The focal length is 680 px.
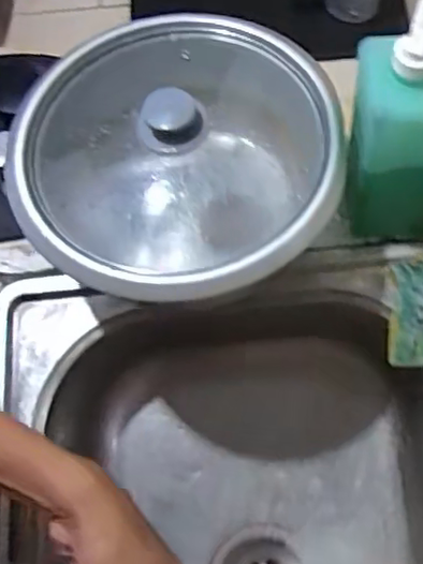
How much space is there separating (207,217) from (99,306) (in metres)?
0.131

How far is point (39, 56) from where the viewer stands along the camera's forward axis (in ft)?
2.381

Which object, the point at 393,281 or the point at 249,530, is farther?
the point at 249,530

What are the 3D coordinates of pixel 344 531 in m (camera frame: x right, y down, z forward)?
(0.136, 0.254, 0.696)

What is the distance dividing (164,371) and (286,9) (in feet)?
1.382

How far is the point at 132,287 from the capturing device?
0.481 metres

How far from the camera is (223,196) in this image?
0.646m

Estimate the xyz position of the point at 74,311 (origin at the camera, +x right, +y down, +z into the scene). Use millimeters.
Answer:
(-125, 26, 645)

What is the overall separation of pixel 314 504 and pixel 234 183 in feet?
1.119

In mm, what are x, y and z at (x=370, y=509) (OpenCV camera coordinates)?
(163, 232, 693)

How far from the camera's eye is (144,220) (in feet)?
2.182

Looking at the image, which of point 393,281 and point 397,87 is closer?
point 397,87

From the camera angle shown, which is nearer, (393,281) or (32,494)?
(32,494)

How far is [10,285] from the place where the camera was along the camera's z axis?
637mm

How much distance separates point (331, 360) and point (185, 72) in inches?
12.72

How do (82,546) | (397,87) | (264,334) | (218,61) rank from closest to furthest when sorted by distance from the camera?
1. (82,546)
2. (397,87)
3. (218,61)
4. (264,334)

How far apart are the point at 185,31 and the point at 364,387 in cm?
40.0

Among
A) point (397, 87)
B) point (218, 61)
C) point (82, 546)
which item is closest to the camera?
point (82, 546)

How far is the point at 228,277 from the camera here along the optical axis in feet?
1.556

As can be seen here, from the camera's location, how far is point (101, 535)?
1.384 feet

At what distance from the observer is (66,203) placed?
662 mm

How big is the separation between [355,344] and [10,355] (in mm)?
327

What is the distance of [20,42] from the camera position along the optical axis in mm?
734
